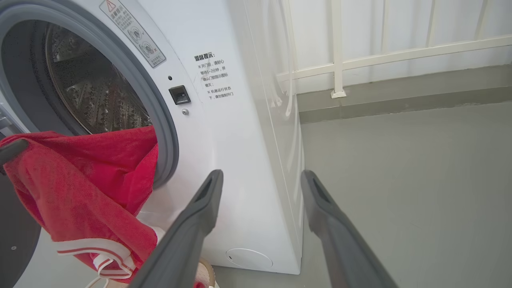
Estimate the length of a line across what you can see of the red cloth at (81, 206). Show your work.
True size: about 17.6 cm
Opposite edges: (78, 136), (85, 263)
Size in the image = sqrt((85 - 78)^2 + (263 - 136)^2) = 127 px
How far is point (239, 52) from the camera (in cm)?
18.1
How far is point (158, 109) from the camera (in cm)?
25.7
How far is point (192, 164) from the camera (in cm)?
30.7
